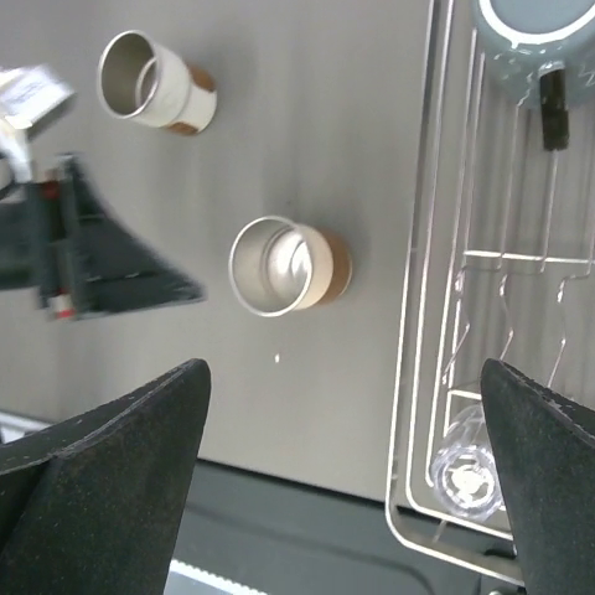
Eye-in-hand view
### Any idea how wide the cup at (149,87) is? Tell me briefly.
Measured across, the cup at (149,87) comes to 0.073m.

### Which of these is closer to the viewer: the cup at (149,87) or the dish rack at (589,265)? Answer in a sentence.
Of the two, the cup at (149,87) and the dish rack at (589,265), the one nearest the camera is the dish rack.

